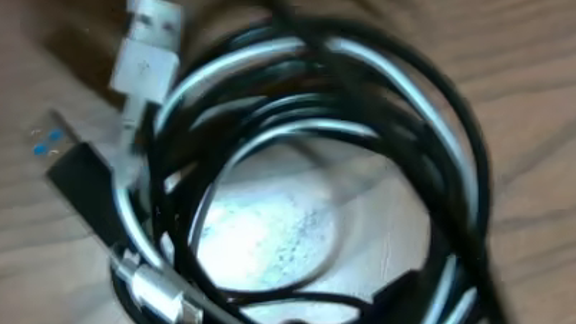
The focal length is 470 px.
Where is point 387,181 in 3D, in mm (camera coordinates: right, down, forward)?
(43, 8, 200)

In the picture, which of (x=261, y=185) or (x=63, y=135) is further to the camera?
(x=261, y=185)

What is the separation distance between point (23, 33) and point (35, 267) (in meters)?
0.09

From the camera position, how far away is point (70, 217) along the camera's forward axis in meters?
0.18

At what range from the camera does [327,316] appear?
218 millimetres

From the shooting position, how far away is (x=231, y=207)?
0.621ft

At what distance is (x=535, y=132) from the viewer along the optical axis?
206 mm

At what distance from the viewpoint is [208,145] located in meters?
0.18

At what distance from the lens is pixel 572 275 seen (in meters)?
0.24

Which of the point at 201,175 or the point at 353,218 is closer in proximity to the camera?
the point at 201,175

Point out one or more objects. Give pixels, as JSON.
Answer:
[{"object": "black plug", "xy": [76, 175]}, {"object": "cables", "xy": [463, 168]}]

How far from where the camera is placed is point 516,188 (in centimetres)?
21.4

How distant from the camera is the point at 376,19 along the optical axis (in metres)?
0.17

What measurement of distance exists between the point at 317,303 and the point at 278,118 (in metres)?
0.09

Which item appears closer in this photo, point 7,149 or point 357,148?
point 7,149

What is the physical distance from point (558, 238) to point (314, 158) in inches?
5.45

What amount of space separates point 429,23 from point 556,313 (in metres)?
0.18

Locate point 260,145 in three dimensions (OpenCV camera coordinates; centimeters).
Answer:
(-1.1, -0.6, 17.9)
